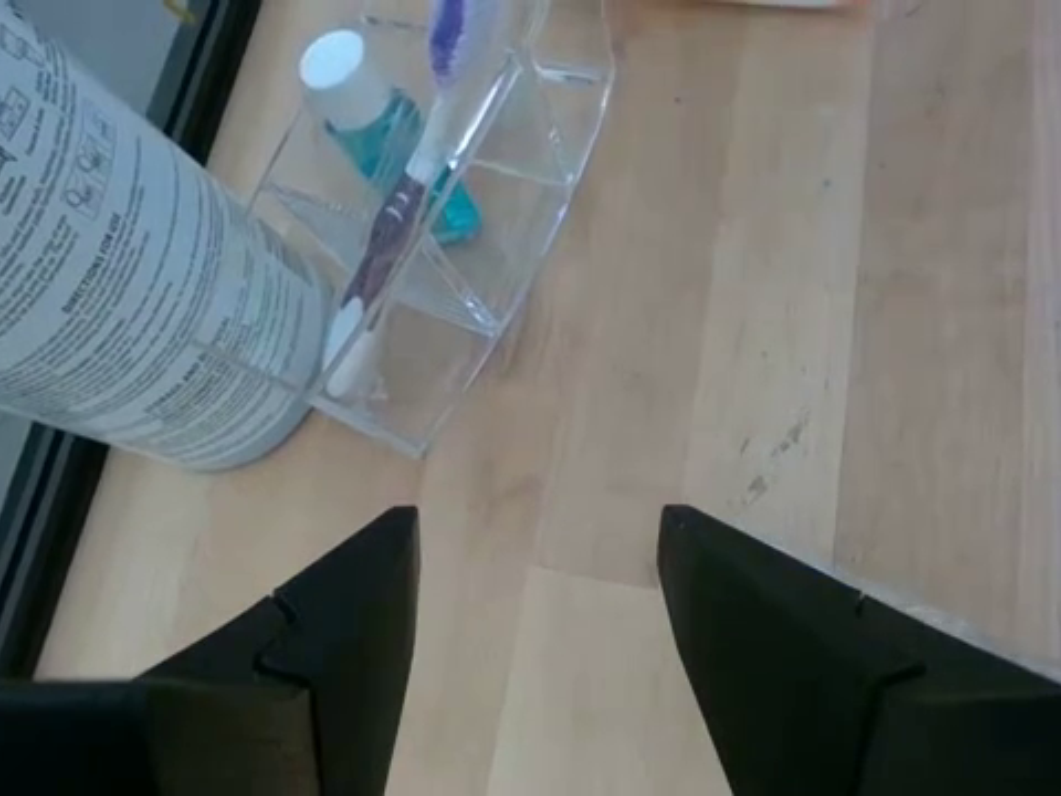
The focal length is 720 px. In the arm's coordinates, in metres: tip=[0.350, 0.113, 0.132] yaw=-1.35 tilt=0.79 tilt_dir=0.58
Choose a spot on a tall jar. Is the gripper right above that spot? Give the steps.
Tall jar: pixel (23, 244)
Where the gripper would land: (642, 613)
Offset right in the picture ≈ -0.125 m
Offset up in the picture ≈ 0.077 m
Picture right, in the arm's axes = (cos(yaw), sin(yaw)) = (cos(-1.35), sin(-1.35)) = (0.219, -0.976)
Picture up, in the arm's axes = (-sin(yaw), cos(yaw)) = (0.976, 0.219)
Move = offset right × picture right + offset up × picture up = -0.125 × (0.219, -0.976) + 0.077 × (0.976, 0.219) = (0.048, 0.139) m
Goal = tip + move = (0.350, 0.113) + (0.048, 0.139) = (0.398, 0.252) m
Length of the move = √(0.048² + 0.139²) = 0.147 m
Lined up (within 0.02 m)? 0.147 ≥ 0.02, so no
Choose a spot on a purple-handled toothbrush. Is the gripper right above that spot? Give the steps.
Purple-handled toothbrush: pixel (403, 204)
Where the gripper would land: (642, 613)
Offset right in the picture ≈ -0.046 m
Offset up in the picture ≈ 0.104 m
Picture right, in the arm's axes = (cos(yaw), sin(yaw)) = (cos(-1.35), sin(-1.35)) = (0.219, -0.976)
Picture up, in the arm's axes = (-sin(yaw), cos(yaw)) = (0.976, 0.219)
Move = offset right × picture right + offset up × picture up = -0.046 × (0.219, -0.976) + 0.104 × (0.976, 0.219) = (0.091, 0.068) m
Goal = tip + move = (0.350, 0.113) + (0.091, 0.068) = (0.441, 0.181) m
Length of the move = √(0.091² + 0.068²) = 0.114 m
Lined up (within 0.02 m)? 0.114 ≥ 0.02, so no
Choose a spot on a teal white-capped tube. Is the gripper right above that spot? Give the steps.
Teal white-capped tube: pixel (359, 107)
Where the gripper would land: (642, 613)
Offset right in the picture ≈ -0.064 m
Offset up in the picture ≈ 0.147 m
Picture right, in the arm's axes = (cos(yaw), sin(yaw)) = (cos(-1.35), sin(-1.35)) = (0.219, -0.976)
Picture up, in the arm's axes = (-sin(yaw), cos(yaw)) = (0.976, 0.219)
Move = offset right × picture right + offset up × picture up = -0.064 × (0.219, -0.976) + 0.147 × (0.976, 0.219) = (0.129, 0.095) m
Goal = tip + move = (0.350, 0.113) + (0.129, 0.095) = (0.479, 0.208) m
Length of the move = √(0.129² + 0.095²) = 0.160 m
Lined up (within 0.02 m)? 0.160 ≥ 0.02, so no
